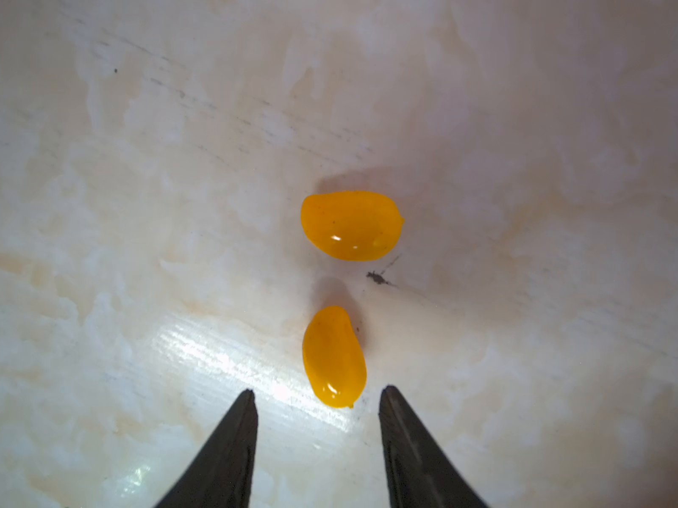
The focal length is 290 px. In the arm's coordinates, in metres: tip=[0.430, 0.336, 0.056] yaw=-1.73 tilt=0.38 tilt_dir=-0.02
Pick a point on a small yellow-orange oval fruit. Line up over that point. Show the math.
Small yellow-orange oval fruit: at (352, 221)
Spot straight below the gripper: (323, 375)
Gap right in the image: about 0.010 m
Gap up in the image: about 0.057 m
Image right, in the arm's axes = (cos(yaw), sin(yaw)) = (cos(-1.73), sin(-1.73)) = (-0.159, -0.987)
Image up, in the arm's axes = (-sin(yaw), cos(yaw)) = (0.987, -0.159)
Move = gap right * image right + gap up * image up = 0.010 * (-0.159, -0.987) + 0.057 * (0.987, -0.159) = (0.055, -0.019) m
New position = tip + move = (0.430, 0.336) + (0.055, -0.019) = (0.485, 0.317) m
Length of the move = sqrt(0.055^2 + (-0.019)^2) = 0.058 m
Lined up before the move (within 0.02 m)? 0.058 >= 0.02, so no
